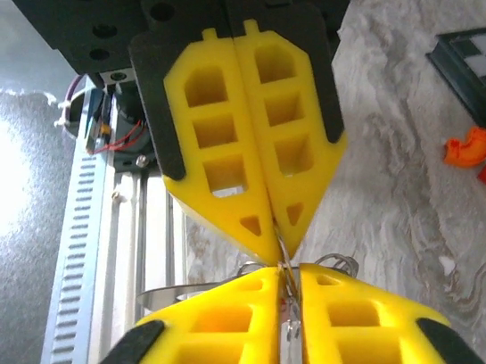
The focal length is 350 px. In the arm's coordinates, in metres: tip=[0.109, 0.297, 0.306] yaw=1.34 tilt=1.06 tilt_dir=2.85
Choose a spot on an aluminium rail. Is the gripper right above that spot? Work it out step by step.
Aluminium rail: at (85, 204)
Where the gripper would land: (255, 361)
Error right in the image ≈ -0.200 m
Error up in the image ≈ 0.153 m
Image right, in the arm's axes = (cos(yaw), sin(yaw)) = (cos(1.34), sin(1.34)) = (0.229, 0.973)
Image up, in the arm's axes = (-sin(yaw), cos(yaw)) = (-0.973, 0.229)
Move = error right · image right + error up · image up = -0.200 · (0.229, 0.973) + 0.153 · (-0.973, 0.229) = (-0.195, -0.160) m
New position = tip + move = (0.109, 0.297) + (-0.195, -0.160) = (-0.086, 0.137) m
Distance to move = √((-0.195)² + (-0.160)²) = 0.252 m
Lined up (within 0.02 m)? 0.252 ≥ 0.02, so no
